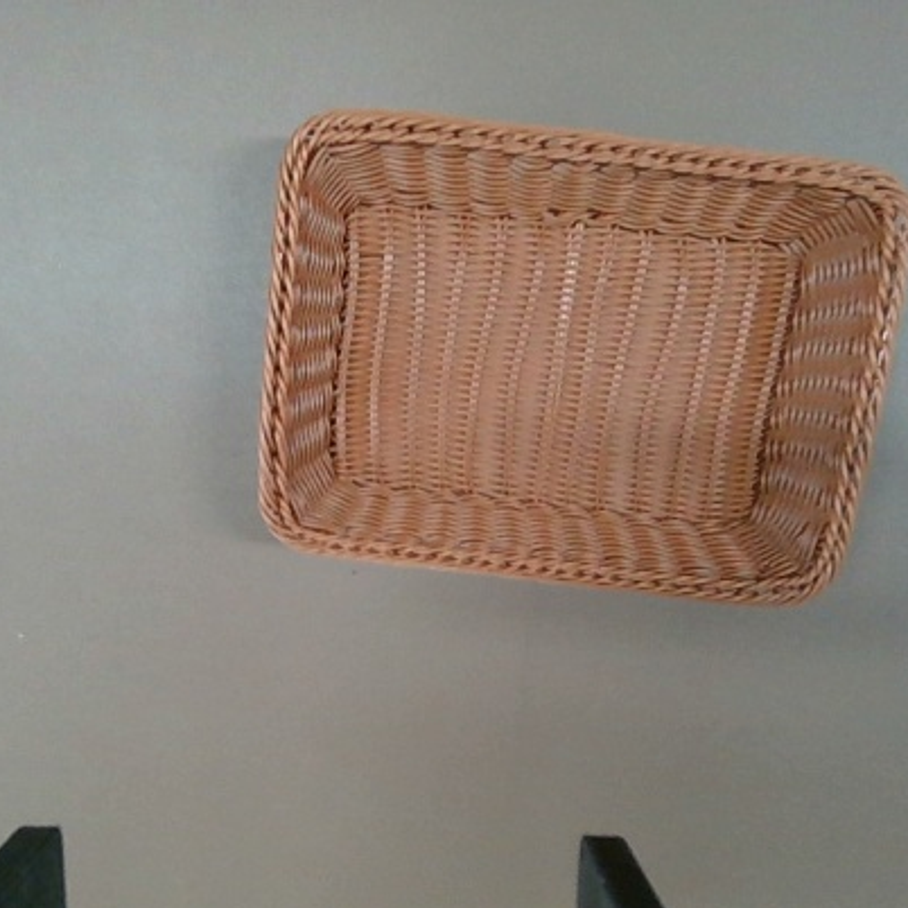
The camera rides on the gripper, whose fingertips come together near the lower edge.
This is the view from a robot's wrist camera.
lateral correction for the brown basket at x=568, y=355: right
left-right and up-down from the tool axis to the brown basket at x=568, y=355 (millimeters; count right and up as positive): 129, 151
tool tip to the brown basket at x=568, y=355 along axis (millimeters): 398
